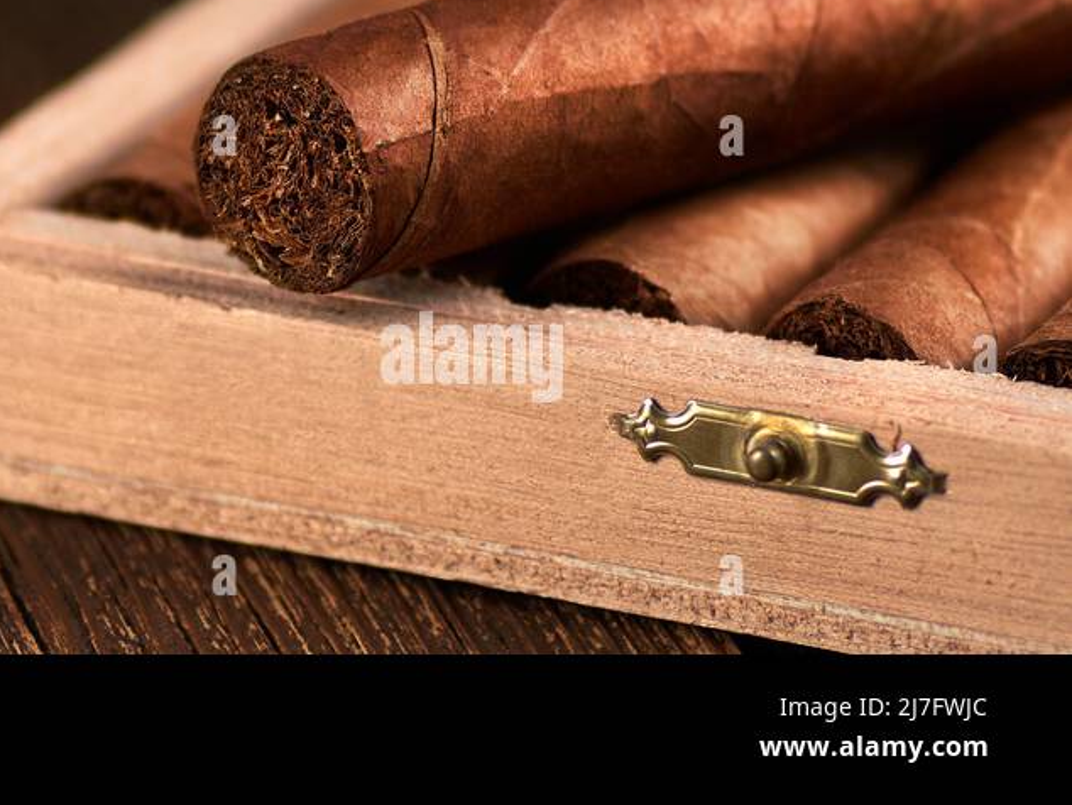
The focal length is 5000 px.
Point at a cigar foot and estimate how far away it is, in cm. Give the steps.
Location: (286, 176)
Edges: (252, 58), (318, 293)
Size in the image = √((318 - 252)² + (293 - 58)²) = 244 px
Physical size ≈ 1.9 cm
Depth = focal length · physical size / size in the image = 5000 · 1.9 / 244 = 38.9 cm
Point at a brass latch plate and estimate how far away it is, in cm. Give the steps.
Location: (778, 452)
Edges: (611, 421), (946, 482)
Size in the image = √((946 - 611)² + (482 - 421)²) = 341 px
Physical size ≈ 2.6 cm
Depth = focal length · physical size / size in the image = 5000 · 2.6 / 341 = 38.1 cm
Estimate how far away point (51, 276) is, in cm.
40.4
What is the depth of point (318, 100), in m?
0.389
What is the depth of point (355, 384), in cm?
39.7
